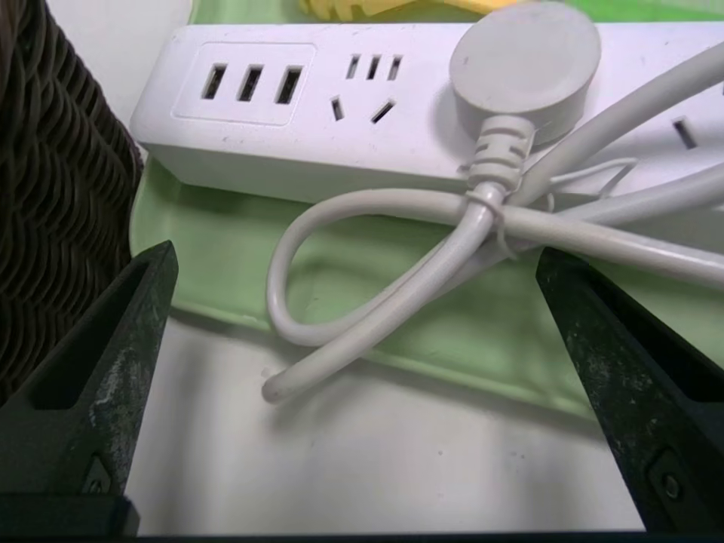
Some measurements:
Question: As seen in the photo, which lies farther from the camera: the spot at (719, 412) or the spot at (181, 38)?
1: the spot at (719, 412)
2: the spot at (181, 38)
Answer: 2

Question: Seen from the camera, which is farther off, the spot at (301, 56) or the spot at (377, 207)?
1: the spot at (301, 56)
2: the spot at (377, 207)
Answer: 1

Question: how far away is the spot at (300, 52) from the camera in this shot
1: 9 cm
2: 15 cm
3: 23 cm
4: 6 cm
Answer: 2

